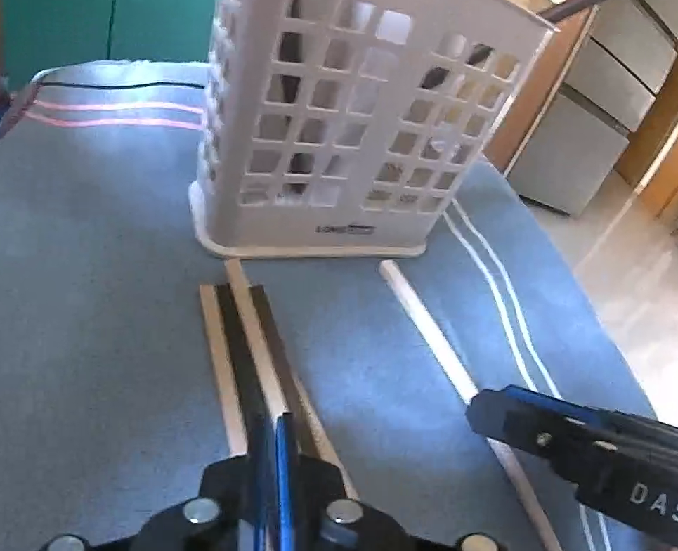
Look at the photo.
What's the z-distance of the point at column 316, row 306 from the camera (centimeters)? Answer in JSON. -> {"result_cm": 19.8}
depth from camera for the point at column 248, row 537
Measure in centimeters. Answer in JSON. -> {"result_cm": 6.9}
please estimate depth for the point at column 73, row 546
Measure in centimeters. Answer in JSON. -> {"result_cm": 5.4}
Depth to the point at column 426, row 55, please. Measure in centimeters. Answer in JSON. -> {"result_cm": 15.6}
